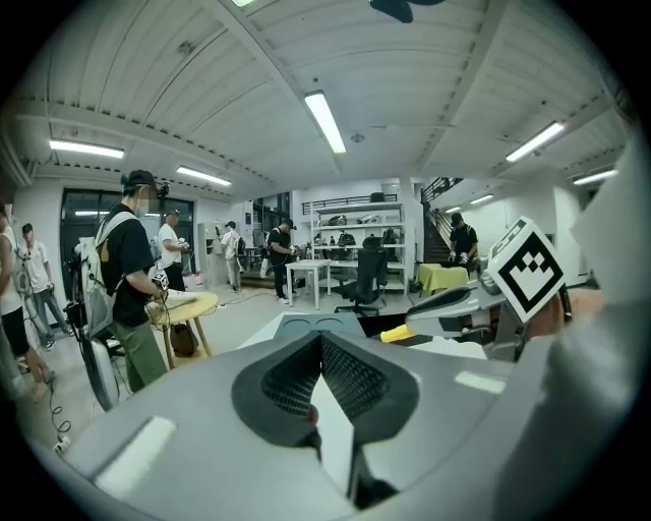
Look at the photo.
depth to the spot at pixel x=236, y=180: 144 in.
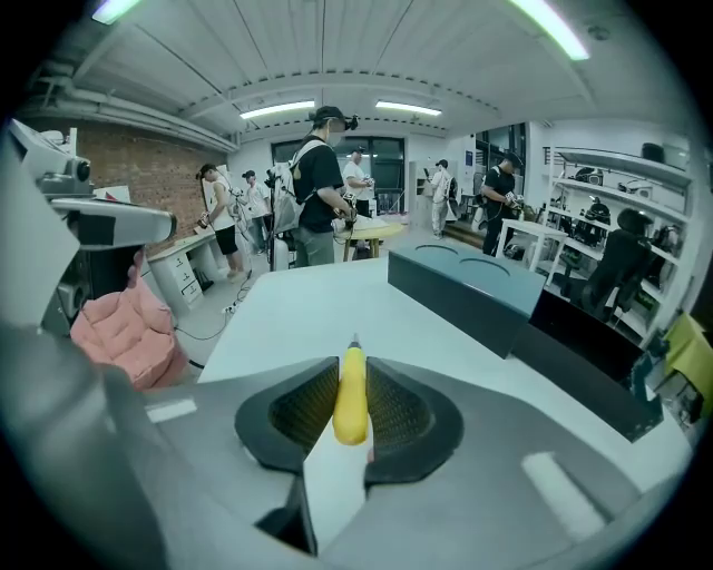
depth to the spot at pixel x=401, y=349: 8 in.
